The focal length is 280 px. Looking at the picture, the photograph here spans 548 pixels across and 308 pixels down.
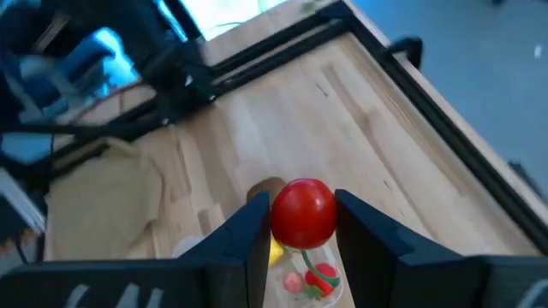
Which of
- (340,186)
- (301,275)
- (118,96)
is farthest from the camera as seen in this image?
(118,96)

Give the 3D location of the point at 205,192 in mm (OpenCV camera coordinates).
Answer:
(-128, 65, 486)

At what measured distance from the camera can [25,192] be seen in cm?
54.8

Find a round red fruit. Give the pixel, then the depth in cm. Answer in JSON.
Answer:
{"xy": [303, 212], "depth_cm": 9.4}

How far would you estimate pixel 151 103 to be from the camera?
1.946 feet

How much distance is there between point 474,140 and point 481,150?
0.017 meters

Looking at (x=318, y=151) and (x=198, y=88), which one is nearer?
(x=318, y=151)

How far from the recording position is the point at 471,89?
1.285 meters

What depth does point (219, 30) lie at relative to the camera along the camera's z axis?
0.661 meters

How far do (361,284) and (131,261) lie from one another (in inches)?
2.49

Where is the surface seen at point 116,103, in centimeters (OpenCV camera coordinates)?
(-37.6, -11.9, 64.5)

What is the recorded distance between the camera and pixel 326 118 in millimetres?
488

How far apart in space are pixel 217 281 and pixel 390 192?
1.328ft

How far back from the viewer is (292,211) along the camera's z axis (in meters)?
0.095

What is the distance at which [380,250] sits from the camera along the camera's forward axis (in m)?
0.066

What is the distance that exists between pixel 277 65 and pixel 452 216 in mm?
406

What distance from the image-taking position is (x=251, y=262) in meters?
0.064
